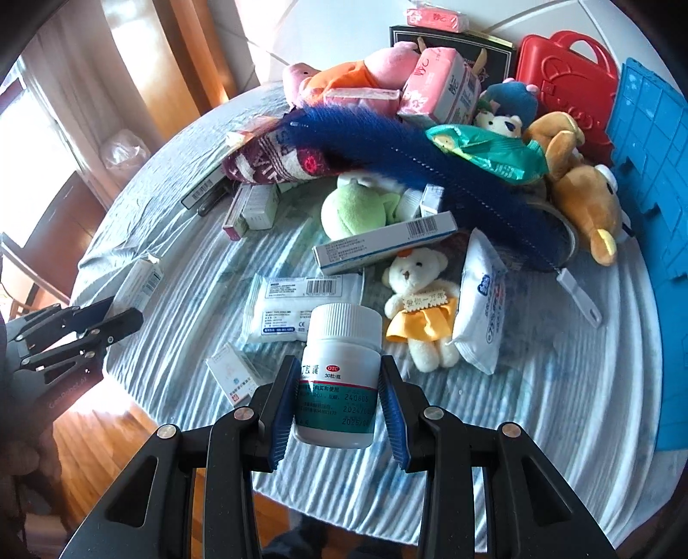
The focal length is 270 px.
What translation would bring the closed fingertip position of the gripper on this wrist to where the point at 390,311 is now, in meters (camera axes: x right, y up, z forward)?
(0.044, 0.022, 0.100)

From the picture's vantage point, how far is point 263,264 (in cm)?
29.4

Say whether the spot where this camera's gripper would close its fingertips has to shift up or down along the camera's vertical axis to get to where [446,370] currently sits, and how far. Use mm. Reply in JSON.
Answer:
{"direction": "down", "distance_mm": 30}

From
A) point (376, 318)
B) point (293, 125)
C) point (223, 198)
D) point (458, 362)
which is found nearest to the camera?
point (376, 318)

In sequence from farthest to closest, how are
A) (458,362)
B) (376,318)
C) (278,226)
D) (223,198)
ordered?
(223,198)
(278,226)
(458,362)
(376,318)

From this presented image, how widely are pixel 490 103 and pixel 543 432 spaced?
0.457 m

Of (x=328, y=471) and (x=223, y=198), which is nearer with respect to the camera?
(x=328, y=471)

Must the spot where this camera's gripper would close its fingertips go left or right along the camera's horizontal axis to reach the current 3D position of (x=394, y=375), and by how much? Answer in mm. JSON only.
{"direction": "right", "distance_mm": 21}

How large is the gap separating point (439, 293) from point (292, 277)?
0.152m

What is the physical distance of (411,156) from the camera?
0.705 feet

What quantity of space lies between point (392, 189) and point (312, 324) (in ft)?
0.649

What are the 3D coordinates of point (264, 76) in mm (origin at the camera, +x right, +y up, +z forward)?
(-254, 748, 655)

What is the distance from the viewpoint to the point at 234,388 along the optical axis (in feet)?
0.662

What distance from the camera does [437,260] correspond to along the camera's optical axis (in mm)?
227

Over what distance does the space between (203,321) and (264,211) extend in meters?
0.145

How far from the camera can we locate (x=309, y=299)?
242 mm

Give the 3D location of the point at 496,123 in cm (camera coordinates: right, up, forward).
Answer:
(18.1, 19.7, 21.9)

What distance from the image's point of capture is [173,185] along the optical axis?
422 millimetres

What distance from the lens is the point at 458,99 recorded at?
0.220m

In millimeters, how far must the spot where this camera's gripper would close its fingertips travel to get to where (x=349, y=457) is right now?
118

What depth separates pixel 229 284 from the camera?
288 mm

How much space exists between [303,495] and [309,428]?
0.149 m

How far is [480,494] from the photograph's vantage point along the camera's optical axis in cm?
15.4

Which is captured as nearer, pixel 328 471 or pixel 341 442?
pixel 341 442

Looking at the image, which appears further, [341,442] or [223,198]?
[223,198]

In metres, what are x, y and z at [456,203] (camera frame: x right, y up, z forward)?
(0.110, 0.085, 0.221)

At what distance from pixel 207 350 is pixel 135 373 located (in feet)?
0.398
